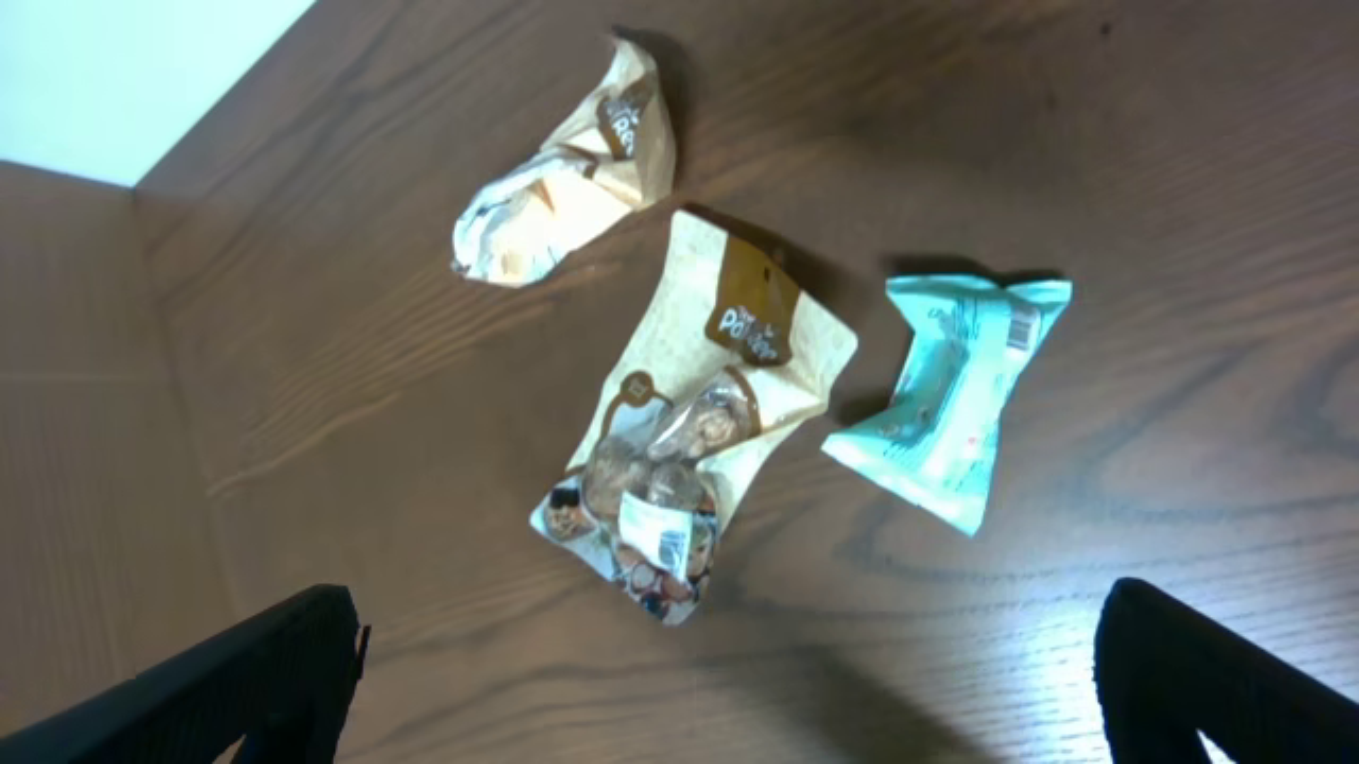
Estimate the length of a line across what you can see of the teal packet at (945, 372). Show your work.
Physical size ≈ 11.3 cm
Edges: (897, 494), (983, 279)
Size in pixels = sqrt((983 - 897)^2 + (494 - 279)^2) = 232 px
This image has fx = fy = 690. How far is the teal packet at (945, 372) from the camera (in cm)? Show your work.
Distance from the camera = focal length * physical size / size in pixels = 690 * 11.3 / 232 = 33.6 cm
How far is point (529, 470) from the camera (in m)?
0.49
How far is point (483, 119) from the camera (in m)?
0.50
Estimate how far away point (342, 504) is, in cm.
57.5
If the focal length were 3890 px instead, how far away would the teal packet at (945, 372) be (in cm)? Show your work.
Distance from the camera = focal length * physical size / size in pixels = 3890 * 11.3 / 232 = 189.5 cm
